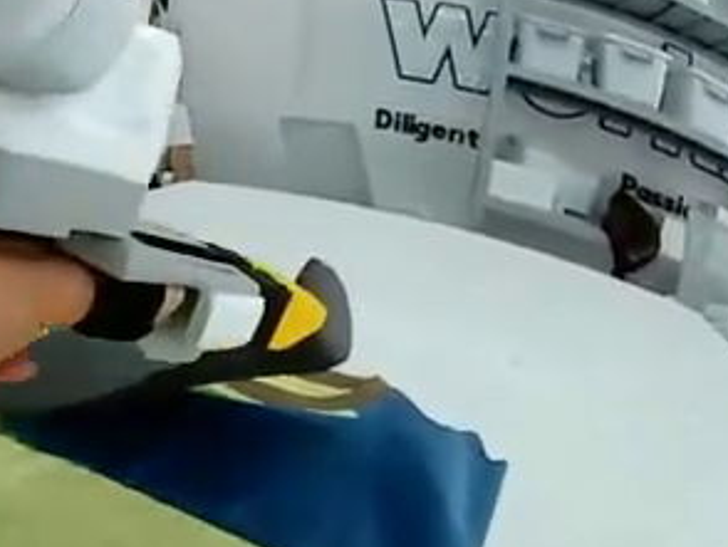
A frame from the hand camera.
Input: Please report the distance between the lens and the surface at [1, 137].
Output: Around 0.097 meters.
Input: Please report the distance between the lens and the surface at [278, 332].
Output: Around 0.203 meters.
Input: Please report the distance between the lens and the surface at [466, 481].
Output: Around 0.286 meters.
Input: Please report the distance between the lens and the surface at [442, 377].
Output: Around 0.437 meters.
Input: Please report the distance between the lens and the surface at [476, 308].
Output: Around 0.622 meters.
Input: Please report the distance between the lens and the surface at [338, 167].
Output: Around 2.129 meters.
